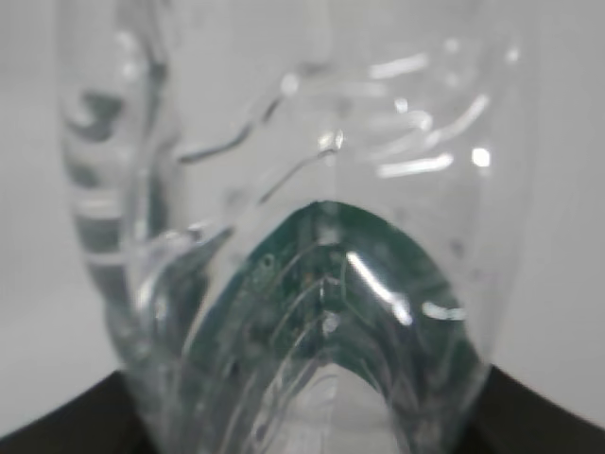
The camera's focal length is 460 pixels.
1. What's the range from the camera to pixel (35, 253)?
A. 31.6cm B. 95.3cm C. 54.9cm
A
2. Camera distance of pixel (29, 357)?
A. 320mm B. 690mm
A
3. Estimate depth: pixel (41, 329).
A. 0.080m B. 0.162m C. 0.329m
C
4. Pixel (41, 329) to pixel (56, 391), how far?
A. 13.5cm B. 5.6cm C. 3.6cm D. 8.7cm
B
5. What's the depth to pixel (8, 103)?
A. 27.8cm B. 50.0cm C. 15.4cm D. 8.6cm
A
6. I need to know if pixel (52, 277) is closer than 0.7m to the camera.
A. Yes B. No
A
